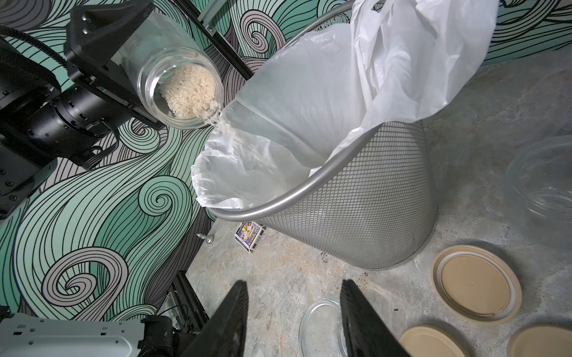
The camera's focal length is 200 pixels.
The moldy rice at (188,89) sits 8.4in from the gripper's fingertips.
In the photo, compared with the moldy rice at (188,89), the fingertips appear lower.
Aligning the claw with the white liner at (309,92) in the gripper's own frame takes 1.1in right and 2.2in up.
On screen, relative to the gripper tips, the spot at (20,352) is lower.
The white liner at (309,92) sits 12.0in from the gripper's fingertips.
